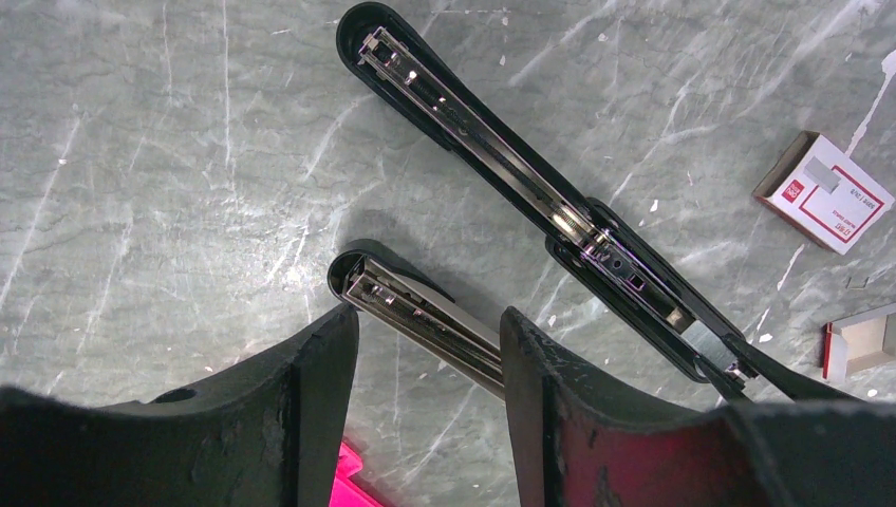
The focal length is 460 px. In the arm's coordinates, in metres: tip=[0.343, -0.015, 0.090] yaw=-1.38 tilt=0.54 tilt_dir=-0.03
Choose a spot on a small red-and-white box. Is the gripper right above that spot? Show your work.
Small red-and-white box: at (816, 189)
Going straight down, the gripper lands at: (412, 232)
Error right in the image ≈ 0.211 m
Error up in the image ≈ 0.021 m
Image right, in the arm's axes = (cos(yaw), sin(yaw)) = (cos(-1.38), sin(-1.38)) = (0.190, -0.982)
Image up, in the arm's axes = (-sin(yaw), cos(yaw)) = (0.982, 0.190)
Move = error right × image right + error up × image up = 0.211 × (0.190, -0.982) + 0.021 × (0.982, 0.190) = (0.061, -0.203) m
Target = tip + move = (0.343, -0.015) + (0.061, -0.203) = (0.404, -0.218) m
Length of the move = √(0.061² + (-0.203)²) = 0.212 m
Lined up (within 0.02 m)? 0.212 ≥ 0.02, so no
